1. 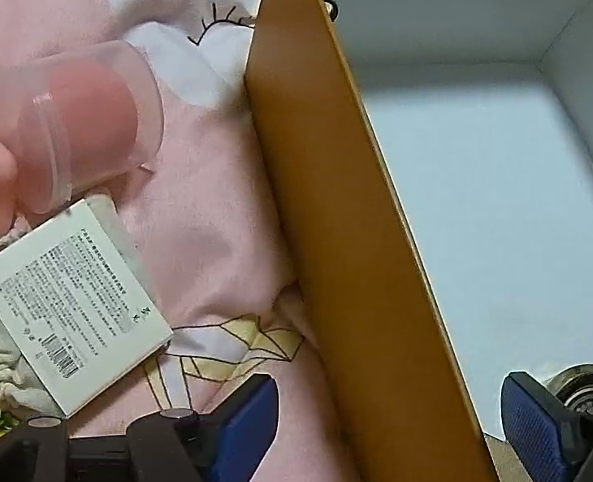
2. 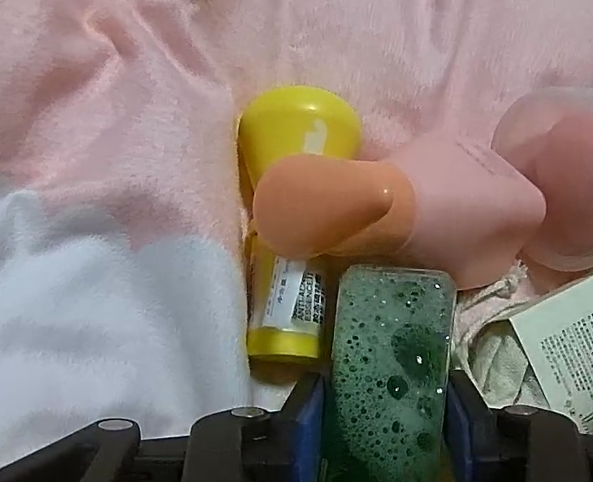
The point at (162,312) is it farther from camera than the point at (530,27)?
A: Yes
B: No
B
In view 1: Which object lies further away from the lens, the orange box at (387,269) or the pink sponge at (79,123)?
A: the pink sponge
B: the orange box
A
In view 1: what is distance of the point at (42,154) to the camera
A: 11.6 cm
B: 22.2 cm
B
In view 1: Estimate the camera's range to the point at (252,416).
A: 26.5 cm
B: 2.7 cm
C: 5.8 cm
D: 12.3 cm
D
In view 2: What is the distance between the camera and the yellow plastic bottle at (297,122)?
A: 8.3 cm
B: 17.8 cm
B
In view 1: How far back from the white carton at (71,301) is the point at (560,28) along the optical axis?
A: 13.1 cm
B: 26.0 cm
A
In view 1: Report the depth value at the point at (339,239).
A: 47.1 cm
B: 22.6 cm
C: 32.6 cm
B
